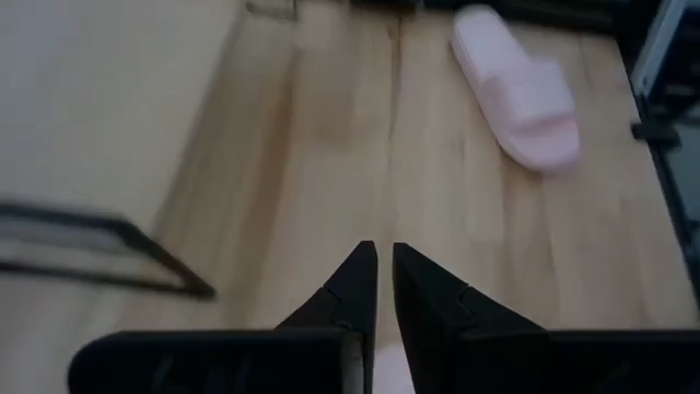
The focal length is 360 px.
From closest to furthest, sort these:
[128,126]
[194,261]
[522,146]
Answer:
1. [128,126]
2. [194,261]
3. [522,146]

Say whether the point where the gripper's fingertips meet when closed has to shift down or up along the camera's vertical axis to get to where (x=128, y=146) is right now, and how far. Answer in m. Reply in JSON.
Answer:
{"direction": "up", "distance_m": 0.054}

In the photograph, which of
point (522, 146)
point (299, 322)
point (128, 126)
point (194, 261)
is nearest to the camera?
point (299, 322)

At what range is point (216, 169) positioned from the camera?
389 millimetres

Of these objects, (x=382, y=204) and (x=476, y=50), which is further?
(x=476, y=50)

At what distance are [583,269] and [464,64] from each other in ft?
0.945

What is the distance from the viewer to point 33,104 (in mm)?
234

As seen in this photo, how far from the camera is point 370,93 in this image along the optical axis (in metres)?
0.452

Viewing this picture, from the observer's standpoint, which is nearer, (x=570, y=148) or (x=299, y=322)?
(x=299, y=322)

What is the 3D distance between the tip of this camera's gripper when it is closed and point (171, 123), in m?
0.196

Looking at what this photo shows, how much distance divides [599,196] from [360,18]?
1.294 feet

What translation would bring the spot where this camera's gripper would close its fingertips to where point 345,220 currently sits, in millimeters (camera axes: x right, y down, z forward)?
(-18, 2, 264)

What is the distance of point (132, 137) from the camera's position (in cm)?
22.9

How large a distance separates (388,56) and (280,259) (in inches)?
12.31

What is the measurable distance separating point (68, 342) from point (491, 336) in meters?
0.381

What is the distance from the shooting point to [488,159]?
423 millimetres

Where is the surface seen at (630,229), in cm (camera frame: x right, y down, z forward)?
(31.6, 3.3, 39.8)

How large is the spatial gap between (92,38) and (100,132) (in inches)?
3.49

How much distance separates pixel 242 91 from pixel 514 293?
15.21 inches

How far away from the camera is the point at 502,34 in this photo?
0.470 meters

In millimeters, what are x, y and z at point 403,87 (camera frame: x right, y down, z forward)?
(66, -148, 462)

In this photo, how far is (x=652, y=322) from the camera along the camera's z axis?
1.154ft

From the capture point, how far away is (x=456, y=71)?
1.579ft

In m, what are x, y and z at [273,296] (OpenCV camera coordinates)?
(-0.074, 0.090, 0.334)

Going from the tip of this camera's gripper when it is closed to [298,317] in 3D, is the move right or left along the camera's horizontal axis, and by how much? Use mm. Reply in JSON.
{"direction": "left", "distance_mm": 20}

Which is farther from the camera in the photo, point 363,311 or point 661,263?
point 661,263

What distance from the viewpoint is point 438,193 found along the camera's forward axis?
15.62 inches
